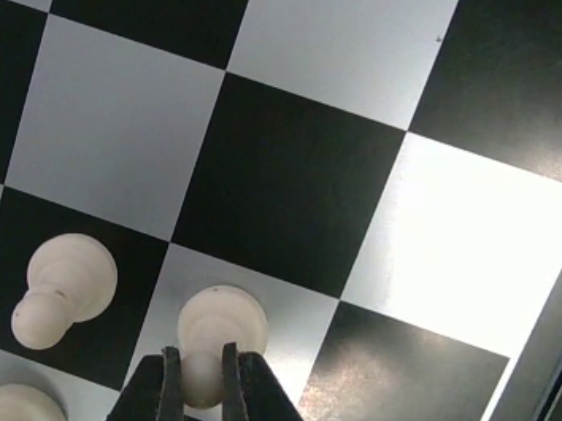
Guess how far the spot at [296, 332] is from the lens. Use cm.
11.5 centimeters
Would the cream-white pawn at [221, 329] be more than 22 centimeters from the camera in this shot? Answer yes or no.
no
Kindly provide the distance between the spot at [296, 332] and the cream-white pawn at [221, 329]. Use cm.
1.5 centimeters
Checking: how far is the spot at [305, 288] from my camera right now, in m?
0.112 meters
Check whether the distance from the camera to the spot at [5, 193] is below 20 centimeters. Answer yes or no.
yes
